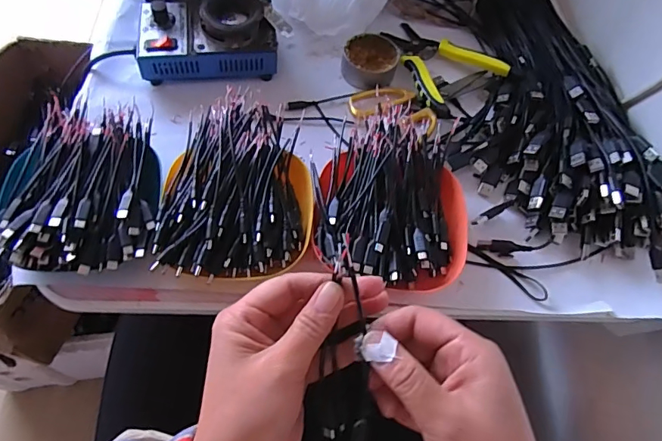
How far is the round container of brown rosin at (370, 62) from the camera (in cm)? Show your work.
Edges: (341, 61), (399, 61)
Physical size ≈ 6.8 cm
Size in pixels = 399 - 341 = 58 px
Focal length ≈ 460 px
Distance = focal length * physical size / size in pixels = 460 * 6.8 / 58 = 53.9 cm
